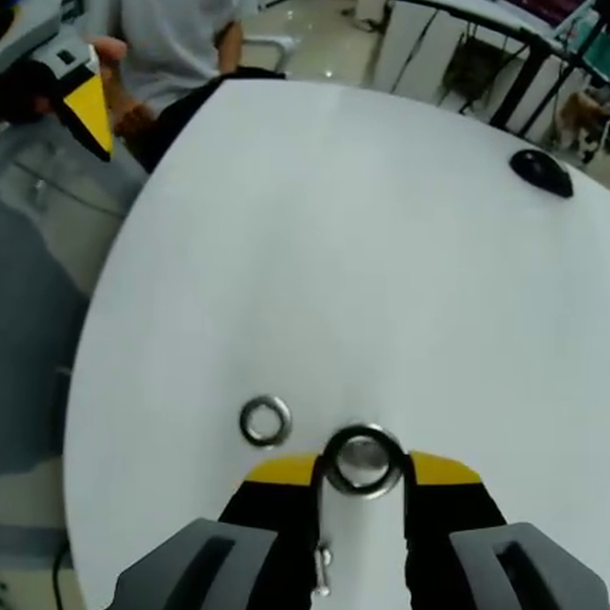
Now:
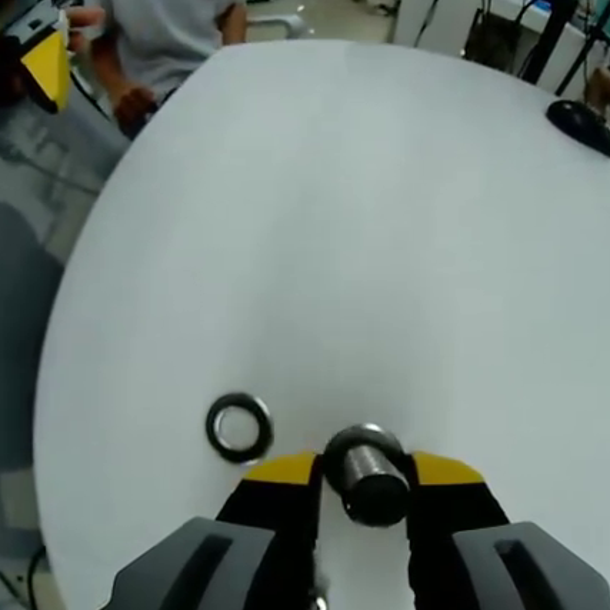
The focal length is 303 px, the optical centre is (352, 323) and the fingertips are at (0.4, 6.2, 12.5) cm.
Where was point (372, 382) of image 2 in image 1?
[364, 391]
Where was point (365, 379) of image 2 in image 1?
[359, 389]
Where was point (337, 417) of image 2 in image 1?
[340, 419]
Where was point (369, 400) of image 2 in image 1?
[362, 404]
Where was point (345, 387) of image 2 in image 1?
[343, 394]
